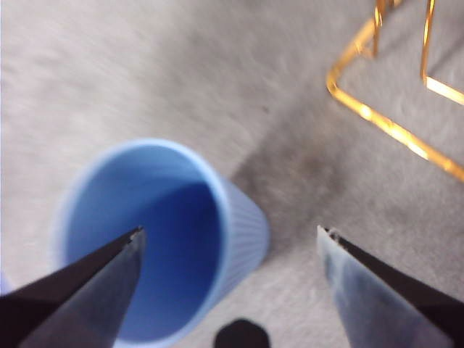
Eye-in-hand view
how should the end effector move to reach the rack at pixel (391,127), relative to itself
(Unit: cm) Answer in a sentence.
That's 10 centimetres right, 2 centimetres up and 10 centimetres forward.
